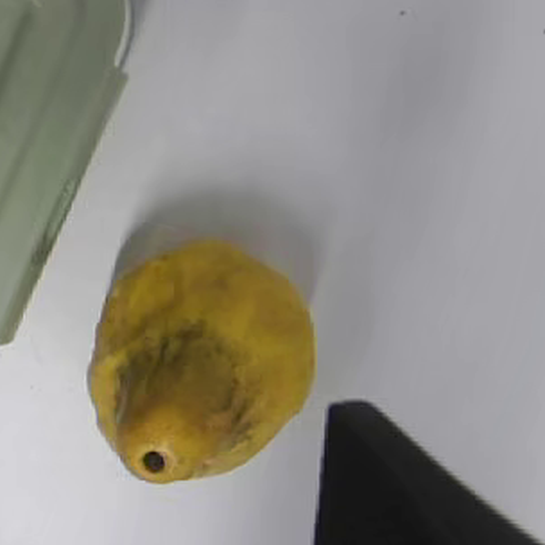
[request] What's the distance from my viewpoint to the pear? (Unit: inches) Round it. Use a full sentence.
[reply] From the look of it, the pear is 9 in from the camera.
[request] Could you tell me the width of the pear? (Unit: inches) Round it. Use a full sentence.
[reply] From the image, the width of the pear is estimated at 3 in.
